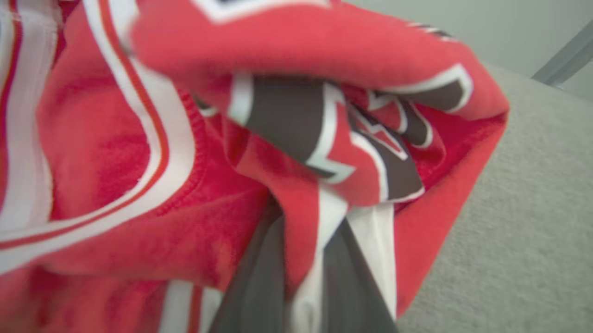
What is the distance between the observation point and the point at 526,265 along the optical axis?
0.092 m

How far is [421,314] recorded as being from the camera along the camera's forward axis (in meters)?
0.080

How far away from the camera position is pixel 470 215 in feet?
0.335

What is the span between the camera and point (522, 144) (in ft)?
0.429

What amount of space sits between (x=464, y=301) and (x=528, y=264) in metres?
0.039

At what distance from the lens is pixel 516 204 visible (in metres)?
0.108

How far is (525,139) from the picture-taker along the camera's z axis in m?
0.133

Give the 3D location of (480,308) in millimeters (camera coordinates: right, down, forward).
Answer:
(71, 58, 82)

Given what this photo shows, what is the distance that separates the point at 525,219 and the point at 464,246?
0.041 m

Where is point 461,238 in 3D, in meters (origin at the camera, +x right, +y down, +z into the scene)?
(0.072, 0.035, 0.096)

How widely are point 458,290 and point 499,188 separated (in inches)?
2.41

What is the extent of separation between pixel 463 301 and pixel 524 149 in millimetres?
105

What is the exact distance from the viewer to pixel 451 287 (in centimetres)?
8.5

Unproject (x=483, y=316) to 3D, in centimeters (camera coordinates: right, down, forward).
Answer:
(7.2, 6.0, 8.1)

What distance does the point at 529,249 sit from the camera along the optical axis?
96mm

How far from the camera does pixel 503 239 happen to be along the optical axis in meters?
0.097
